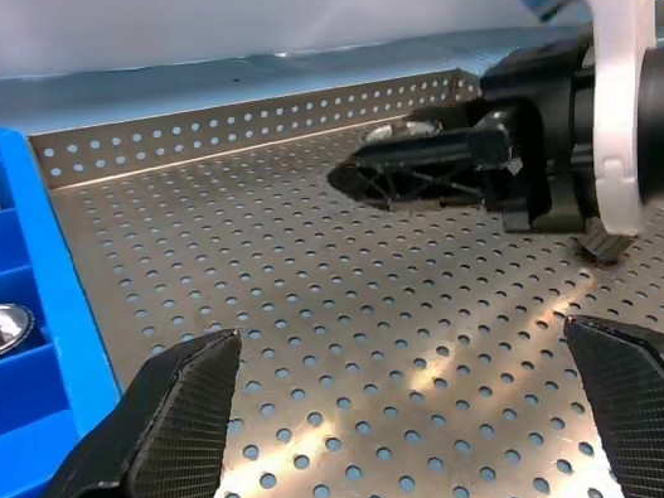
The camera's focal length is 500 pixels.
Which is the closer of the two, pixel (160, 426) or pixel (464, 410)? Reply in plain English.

Going with pixel (160, 426).

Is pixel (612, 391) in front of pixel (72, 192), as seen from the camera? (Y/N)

Y

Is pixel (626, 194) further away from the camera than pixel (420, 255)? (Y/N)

N

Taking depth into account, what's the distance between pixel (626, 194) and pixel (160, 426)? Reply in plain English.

Close to 137 mm.

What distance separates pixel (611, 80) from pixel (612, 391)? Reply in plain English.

Close to 91 mm.

